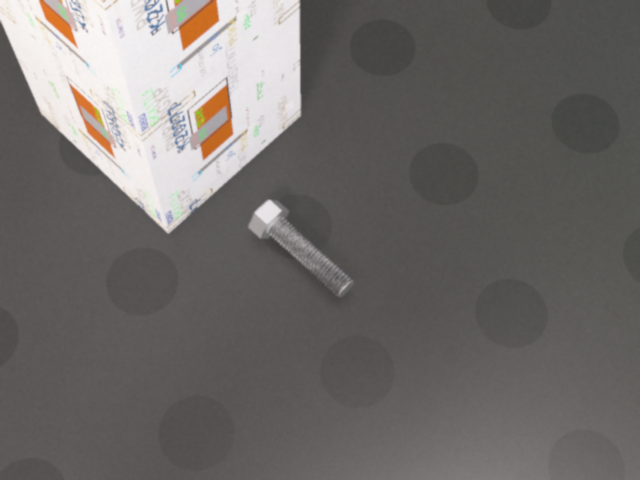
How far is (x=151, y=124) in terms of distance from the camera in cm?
33.7

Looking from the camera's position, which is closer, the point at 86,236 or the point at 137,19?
the point at 137,19

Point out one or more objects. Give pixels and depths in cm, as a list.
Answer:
- bolt [298,246]: 39.3 cm

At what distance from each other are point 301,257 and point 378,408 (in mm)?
58

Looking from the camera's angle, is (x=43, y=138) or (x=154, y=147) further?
(x=43, y=138)

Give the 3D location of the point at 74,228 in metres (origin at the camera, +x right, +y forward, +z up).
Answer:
(-0.087, 0.405, 0.004)

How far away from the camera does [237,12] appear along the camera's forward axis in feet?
1.082

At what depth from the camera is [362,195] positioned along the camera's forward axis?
1.349 ft

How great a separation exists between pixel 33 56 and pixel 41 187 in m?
0.060

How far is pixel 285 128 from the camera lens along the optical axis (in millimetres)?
420

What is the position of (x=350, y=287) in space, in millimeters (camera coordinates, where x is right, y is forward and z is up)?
(10, 393, -16)

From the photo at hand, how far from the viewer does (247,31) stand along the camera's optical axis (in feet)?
1.125

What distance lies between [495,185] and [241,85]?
0.344 feet

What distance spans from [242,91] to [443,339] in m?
0.108

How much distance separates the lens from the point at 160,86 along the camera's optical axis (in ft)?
1.066

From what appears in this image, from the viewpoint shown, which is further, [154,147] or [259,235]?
[259,235]

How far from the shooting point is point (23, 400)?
1.249 ft

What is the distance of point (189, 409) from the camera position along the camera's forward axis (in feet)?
1.247
